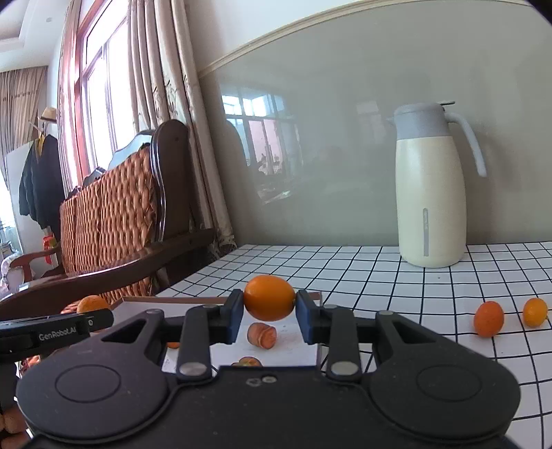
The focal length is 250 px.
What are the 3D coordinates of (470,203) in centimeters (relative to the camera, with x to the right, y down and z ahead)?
(41.3, -6.3, 41.2)

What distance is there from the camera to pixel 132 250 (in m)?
0.699

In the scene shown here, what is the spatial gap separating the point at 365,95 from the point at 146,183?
60.5 cm

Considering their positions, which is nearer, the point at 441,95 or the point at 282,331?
the point at 282,331

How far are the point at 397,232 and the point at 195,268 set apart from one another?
531 mm

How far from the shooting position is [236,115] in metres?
0.669

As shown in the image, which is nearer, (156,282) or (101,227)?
(156,282)

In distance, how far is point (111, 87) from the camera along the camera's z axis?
3.868 feet

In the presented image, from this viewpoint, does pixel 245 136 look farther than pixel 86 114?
No

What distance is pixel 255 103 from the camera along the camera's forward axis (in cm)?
62.6

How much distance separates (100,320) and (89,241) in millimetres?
1104

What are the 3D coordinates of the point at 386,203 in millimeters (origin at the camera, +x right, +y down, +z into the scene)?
(254, -66, 521)

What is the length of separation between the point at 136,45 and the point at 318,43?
69.9 cm

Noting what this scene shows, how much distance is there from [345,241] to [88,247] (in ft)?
3.699

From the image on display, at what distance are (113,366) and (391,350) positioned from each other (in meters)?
0.076

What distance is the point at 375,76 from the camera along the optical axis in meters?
0.446

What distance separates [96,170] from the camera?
1049mm

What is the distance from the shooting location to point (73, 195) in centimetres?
135.2

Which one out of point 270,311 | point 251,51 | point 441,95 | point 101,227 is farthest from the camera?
point 101,227

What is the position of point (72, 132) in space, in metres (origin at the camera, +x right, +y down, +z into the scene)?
(-1.521, -0.779, 1.440)

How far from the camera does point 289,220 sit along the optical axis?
2.209 ft

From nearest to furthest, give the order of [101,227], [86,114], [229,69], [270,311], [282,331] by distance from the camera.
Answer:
[270,311] < [282,331] < [229,69] < [101,227] < [86,114]

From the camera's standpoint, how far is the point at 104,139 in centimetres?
137.3
